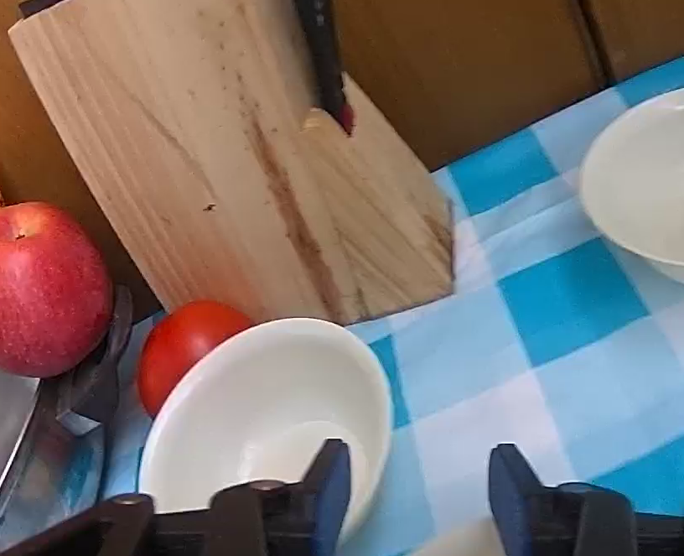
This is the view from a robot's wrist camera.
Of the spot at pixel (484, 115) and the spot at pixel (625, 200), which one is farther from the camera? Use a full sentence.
Of the pair the spot at pixel (625, 200) and the spot at pixel (484, 115), the one farther out is the spot at pixel (484, 115).

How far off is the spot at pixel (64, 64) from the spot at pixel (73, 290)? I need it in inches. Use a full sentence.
distance from the spot at pixel (73, 290) to the spot at pixel (64, 64) is roughly 3.9 inches

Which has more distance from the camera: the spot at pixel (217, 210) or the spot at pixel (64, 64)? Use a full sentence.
Between the spot at pixel (64, 64) and the spot at pixel (217, 210), the one lying at greater depth is the spot at pixel (217, 210).

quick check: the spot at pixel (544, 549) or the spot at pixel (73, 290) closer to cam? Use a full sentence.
Between the spot at pixel (544, 549) and the spot at pixel (73, 290), the one closer to the camera is the spot at pixel (544, 549).

